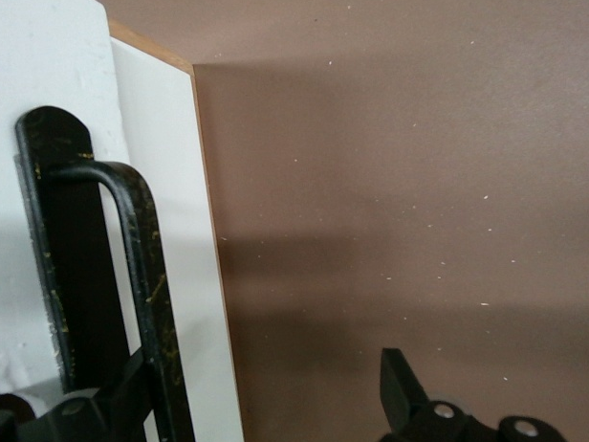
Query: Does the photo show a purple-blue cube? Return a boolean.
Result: false
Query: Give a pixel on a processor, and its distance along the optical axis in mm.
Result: processor not found
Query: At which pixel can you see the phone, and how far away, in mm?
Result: no phone in this image
